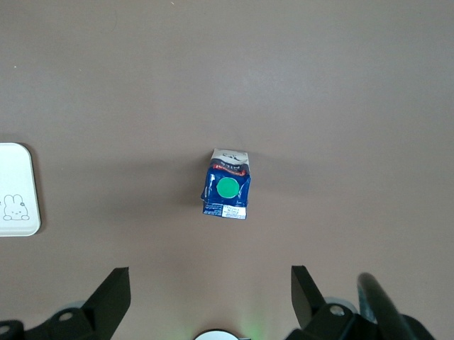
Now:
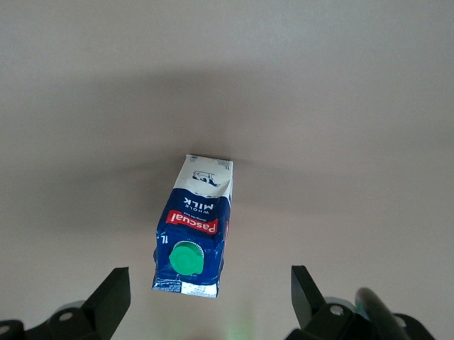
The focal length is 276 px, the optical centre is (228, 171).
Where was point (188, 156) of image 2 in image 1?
[215, 148]
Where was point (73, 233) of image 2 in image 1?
[120, 215]
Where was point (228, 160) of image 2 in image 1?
[244, 152]
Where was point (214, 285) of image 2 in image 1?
[244, 208]
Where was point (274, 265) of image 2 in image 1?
[279, 241]
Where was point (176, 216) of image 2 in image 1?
[218, 166]
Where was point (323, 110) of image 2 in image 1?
[308, 116]
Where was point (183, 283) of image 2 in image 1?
[224, 207]
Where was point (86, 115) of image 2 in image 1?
[145, 120]
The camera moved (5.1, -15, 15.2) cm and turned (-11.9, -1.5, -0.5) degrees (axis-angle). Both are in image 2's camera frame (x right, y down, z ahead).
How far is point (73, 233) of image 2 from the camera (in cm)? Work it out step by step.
Same point in image 1: (120, 215)
Lens distortion: small
Without the rotation = (120, 215) rotated by (11.9, 1.5, 0.5) degrees = (129, 156)
Parallax in y = 156 − 233 = -77 px
Pixels from centre = 156 − 171 = -15 px
Depth = (focal length × move down − pixels from centre × move ahead) ÷ parallax = (276 × (-15) − (-15) × 15.2) ÷ (-77) = (-4140 − (-228)) ÷ (-77) = -3912 ÷ (-77) = 50.8 cm
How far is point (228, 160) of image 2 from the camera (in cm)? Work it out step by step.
Same point in image 1: (244, 152)
Lens distortion: small
Without the rotation = (244, 152) rotated by (11.9, 1.5, 0.5) degrees = (252, 93)
Parallax in y = 93 − 160 = -67 px
Pixels from centre = 93 − 171 = -78 px
Depth = (focal length × move down − pixels from centre × move ahead) ÷ parallax = (276 × (-15) − (-78) × 15.2) ÷ (-67) = (-4140 − (-1185.6)) ÷ (-67) = -2954.4 ÷ (-67) = 44.1 cm
